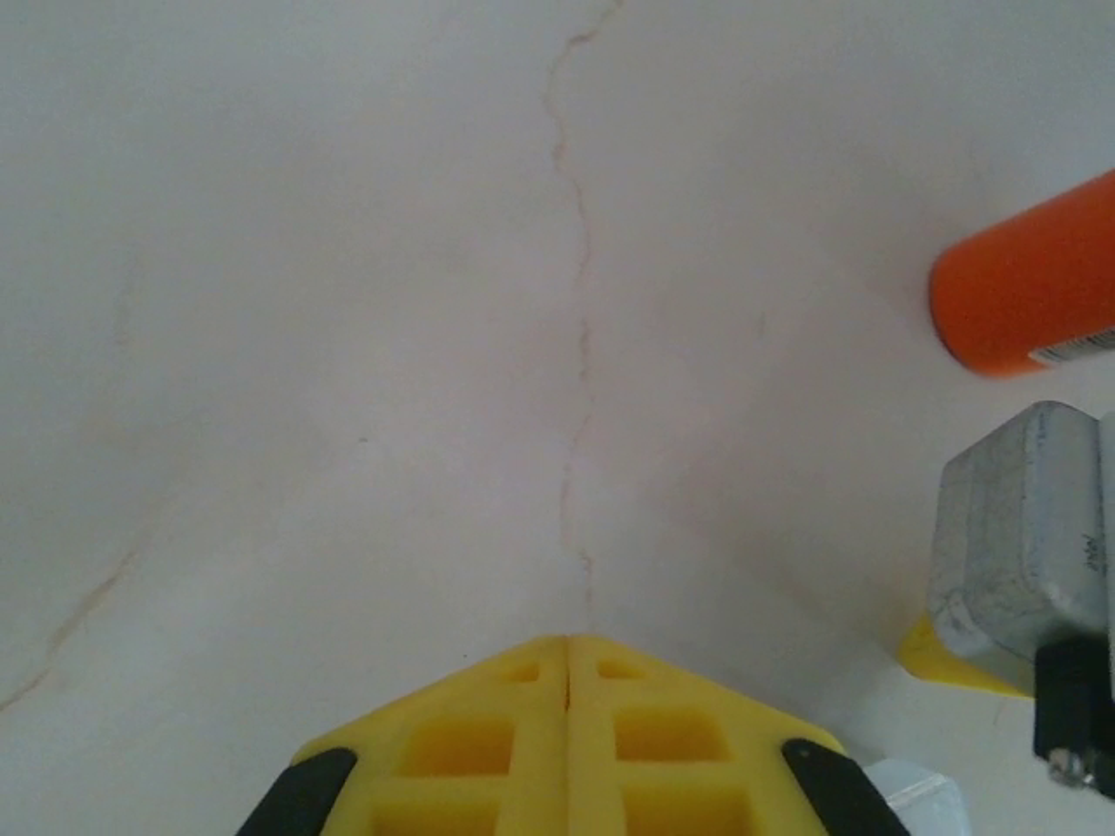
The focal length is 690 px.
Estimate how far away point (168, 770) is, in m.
0.147
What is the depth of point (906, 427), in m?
0.228
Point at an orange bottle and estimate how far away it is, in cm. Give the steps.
Pixel: (1028, 281)
Endpoints: (1014, 216), (1057, 361)
Apparent span = √((1057 − 1014)² + (361 − 216)²) = 151 px
Physical span ≈ 4.9 cm
Depth = focal length × physical span ÷ apparent span = 690 × 4.9 ÷ 151 = 22.4 cm
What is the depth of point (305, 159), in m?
0.180
